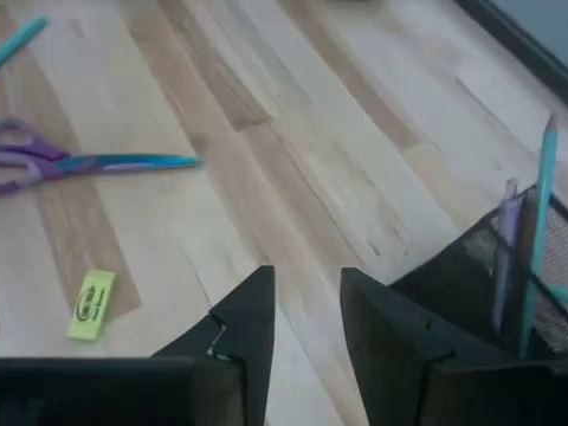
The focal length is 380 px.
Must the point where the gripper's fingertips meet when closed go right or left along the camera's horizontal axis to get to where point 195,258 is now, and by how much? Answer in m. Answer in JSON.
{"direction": "left", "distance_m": 0.076}

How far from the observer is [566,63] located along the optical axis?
1.462ft

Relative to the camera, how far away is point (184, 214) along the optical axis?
31.2 cm

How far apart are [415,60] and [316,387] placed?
368mm

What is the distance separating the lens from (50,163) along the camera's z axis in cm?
30.5

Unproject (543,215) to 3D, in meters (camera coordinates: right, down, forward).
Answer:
(0.161, 0.002, 0.241)

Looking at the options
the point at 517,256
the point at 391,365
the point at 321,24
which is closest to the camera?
the point at 391,365

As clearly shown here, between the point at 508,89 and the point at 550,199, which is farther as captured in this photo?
the point at 508,89

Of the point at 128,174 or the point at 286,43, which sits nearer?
the point at 128,174

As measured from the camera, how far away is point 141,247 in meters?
0.29

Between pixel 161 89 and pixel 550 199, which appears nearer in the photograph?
pixel 550 199

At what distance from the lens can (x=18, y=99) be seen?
34.1 centimetres

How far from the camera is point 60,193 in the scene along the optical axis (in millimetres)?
304

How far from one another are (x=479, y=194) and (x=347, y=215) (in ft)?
0.44

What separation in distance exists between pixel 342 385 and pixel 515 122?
336mm

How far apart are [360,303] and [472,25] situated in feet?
1.73

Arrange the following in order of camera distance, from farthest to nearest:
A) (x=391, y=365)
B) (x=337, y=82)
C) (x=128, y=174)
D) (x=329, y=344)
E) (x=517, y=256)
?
1. (x=337, y=82)
2. (x=128, y=174)
3. (x=329, y=344)
4. (x=517, y=256)
5. (x=391, y=365)

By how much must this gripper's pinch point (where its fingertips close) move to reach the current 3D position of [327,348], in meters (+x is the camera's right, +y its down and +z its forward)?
(0.024, 0.079, 0.169)

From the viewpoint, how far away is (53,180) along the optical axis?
308 mm

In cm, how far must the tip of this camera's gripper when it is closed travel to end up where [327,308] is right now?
19.2

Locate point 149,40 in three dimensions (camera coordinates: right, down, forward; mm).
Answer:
(-142, -182, 401)

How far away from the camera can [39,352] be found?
0.25 meters

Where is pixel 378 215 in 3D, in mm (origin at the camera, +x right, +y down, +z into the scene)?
(82, 3, 338)

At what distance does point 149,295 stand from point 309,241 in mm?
131

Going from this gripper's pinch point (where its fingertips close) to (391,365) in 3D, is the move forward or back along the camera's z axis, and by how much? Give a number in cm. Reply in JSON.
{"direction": "back", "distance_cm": 3.7}

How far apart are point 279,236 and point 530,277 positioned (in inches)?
6.81

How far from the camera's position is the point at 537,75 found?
1.500 ft
